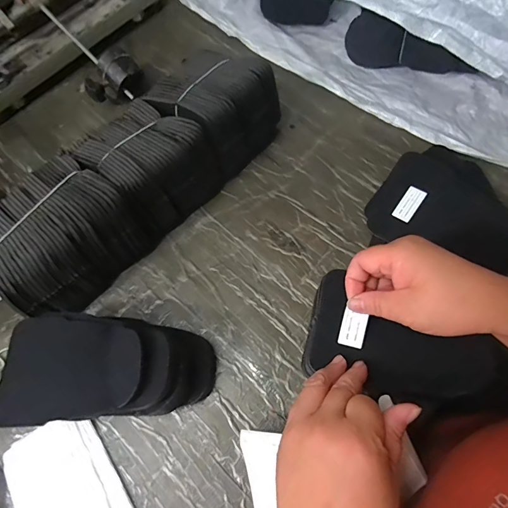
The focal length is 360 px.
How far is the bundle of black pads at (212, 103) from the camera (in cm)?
48.6
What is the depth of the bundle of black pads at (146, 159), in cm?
46.0
